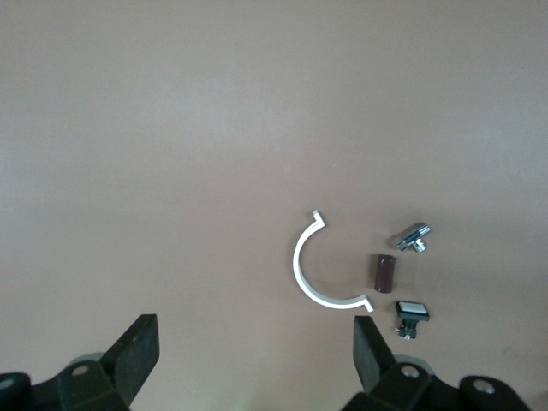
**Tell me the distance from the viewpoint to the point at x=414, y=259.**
22.5 inches, roughly.

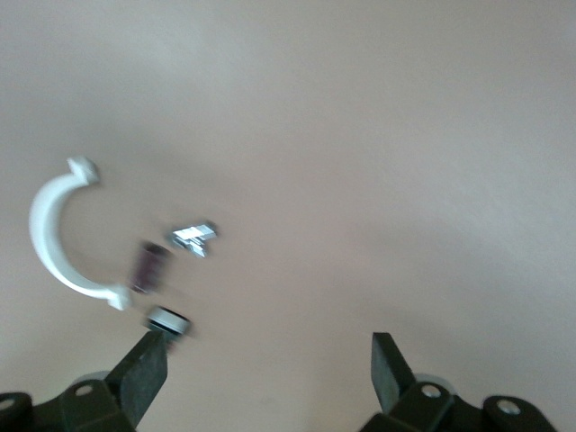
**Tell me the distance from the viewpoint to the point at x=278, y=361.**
19.0 inches, roughly.

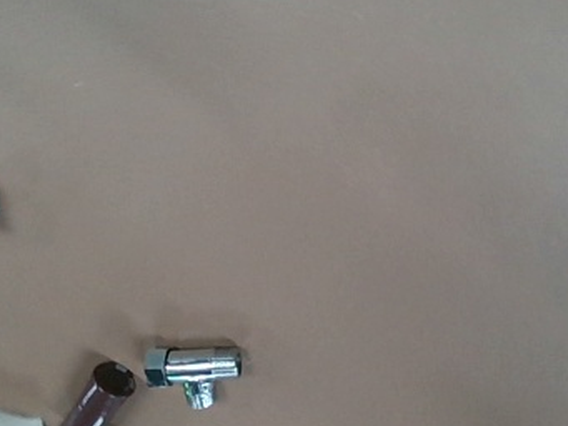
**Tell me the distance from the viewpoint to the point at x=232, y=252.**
15.0 inches, roughly.

